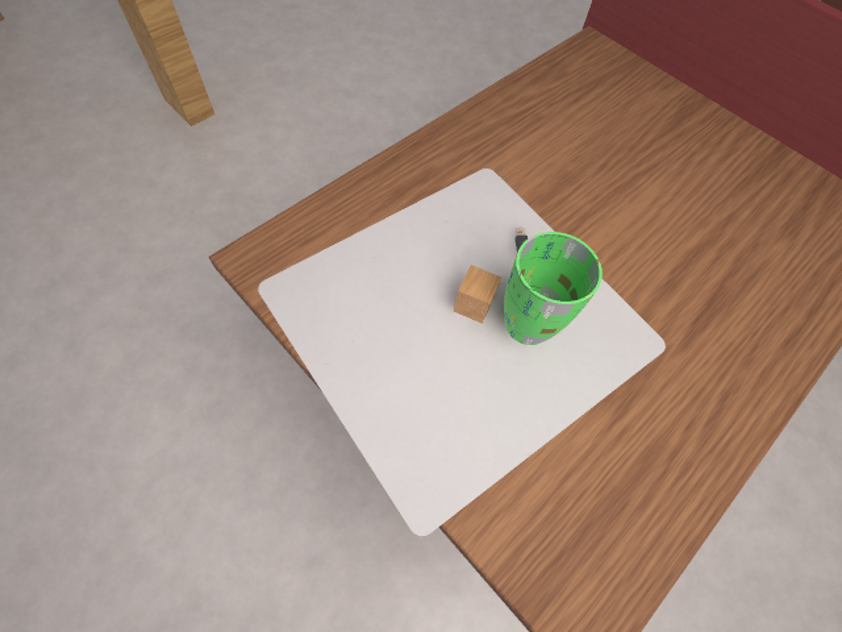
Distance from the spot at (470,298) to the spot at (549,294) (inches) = 4.1
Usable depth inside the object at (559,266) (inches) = 4.9
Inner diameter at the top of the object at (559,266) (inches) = 3.3
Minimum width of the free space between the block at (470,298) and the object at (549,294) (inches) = 0.5
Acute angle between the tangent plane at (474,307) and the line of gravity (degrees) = 0
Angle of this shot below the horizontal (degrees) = 62
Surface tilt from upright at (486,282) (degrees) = 90
